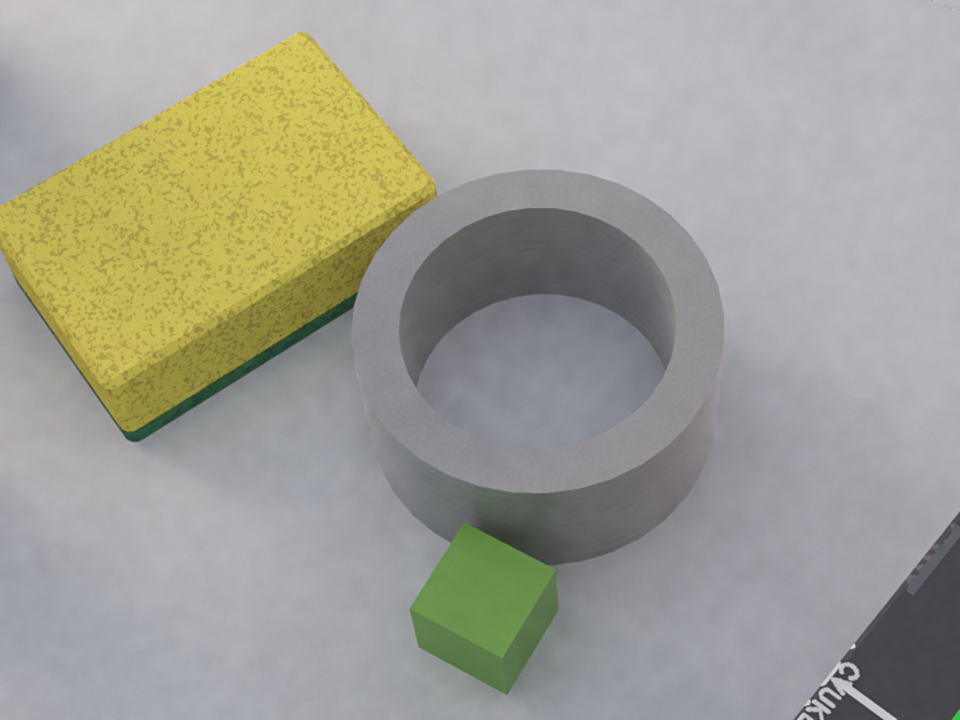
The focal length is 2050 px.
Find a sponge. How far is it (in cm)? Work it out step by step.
Location: (212, 233)
Edges: (53, 334), (386, 125)
Apparent size = √((386 − 53)² + (334 − 125)²) = 393 px
True size ≈ 11.6 cm
Distance from the camera = focal length × true size / apparent size = 2050 × 11.6 / 393 = 60.5 cm
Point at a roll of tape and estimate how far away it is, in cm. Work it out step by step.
Location: (527, 256)
Edges: (517, 549), (553, 170)
Apparent size = √((553 − 517)² + (549 − 170)²) = 381 px
True size ≈ 10.8 cm
Distance from the camera = focal length × true size / apparent size = 2050 × 10.8 / 381 = 58.1 cm
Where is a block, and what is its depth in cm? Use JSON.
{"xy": [485, 608], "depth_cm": 54.3}
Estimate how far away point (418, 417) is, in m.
0.550
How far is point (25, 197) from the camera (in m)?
0.606
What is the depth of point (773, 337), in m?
0.610
